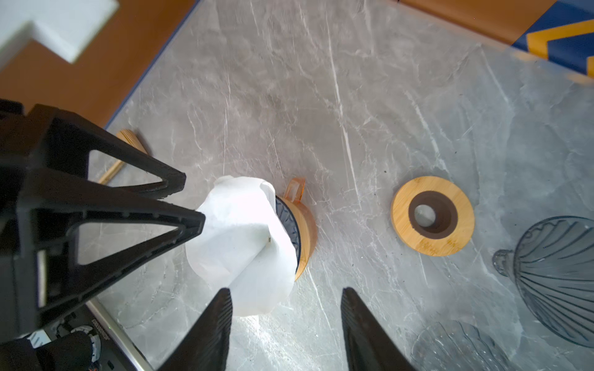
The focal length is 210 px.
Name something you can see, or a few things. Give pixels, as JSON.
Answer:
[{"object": "dark dripper", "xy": [285, 218]}]

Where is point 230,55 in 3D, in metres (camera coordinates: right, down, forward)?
(-0.120, -0.234, 0.419)

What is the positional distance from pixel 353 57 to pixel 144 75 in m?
0.432

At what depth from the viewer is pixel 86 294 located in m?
0.101

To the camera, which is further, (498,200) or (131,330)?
(131,330)

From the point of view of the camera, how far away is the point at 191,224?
0.433 feet

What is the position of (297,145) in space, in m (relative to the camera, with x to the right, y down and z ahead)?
(0.012, -0.055, 0.358)

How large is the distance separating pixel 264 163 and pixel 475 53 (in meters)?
0.384

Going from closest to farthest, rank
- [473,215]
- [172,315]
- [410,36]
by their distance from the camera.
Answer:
[473,215] → [172,315] → [410,36]

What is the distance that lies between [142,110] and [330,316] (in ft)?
1.636

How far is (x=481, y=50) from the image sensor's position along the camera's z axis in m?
0.336

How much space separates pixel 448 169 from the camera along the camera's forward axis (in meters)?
0.311

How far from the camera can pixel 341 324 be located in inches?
11.63

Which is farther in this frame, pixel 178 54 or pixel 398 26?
pixel 178 54

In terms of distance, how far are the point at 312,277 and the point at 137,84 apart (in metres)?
0.502

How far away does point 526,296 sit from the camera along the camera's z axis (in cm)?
20.3

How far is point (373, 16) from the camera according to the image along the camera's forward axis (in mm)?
381

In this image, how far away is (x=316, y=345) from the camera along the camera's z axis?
0.970 ft
